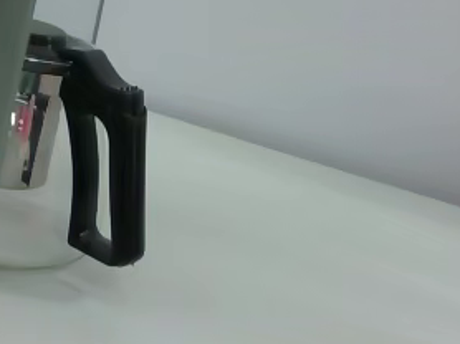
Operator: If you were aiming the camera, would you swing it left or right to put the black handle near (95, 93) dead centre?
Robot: Left.
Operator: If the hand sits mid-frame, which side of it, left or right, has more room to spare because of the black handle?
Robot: Right.
